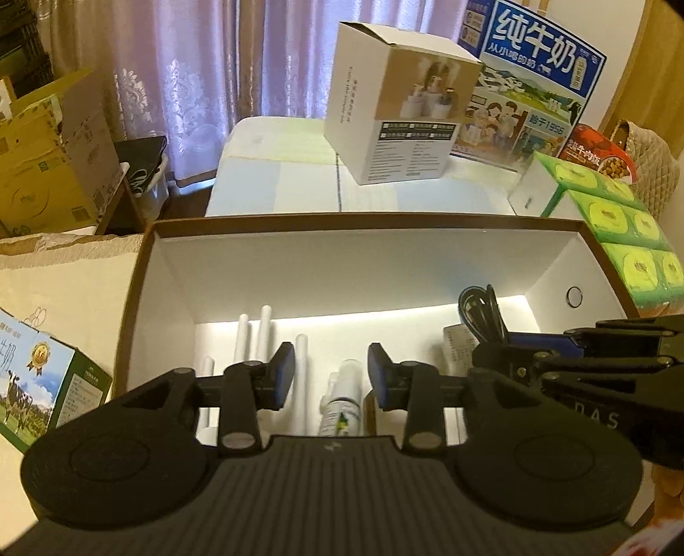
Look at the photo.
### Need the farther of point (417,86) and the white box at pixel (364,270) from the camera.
It would be point (417,86).

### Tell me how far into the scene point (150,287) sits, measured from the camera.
I'd say 153 mm.

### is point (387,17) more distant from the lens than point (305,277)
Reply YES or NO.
YES

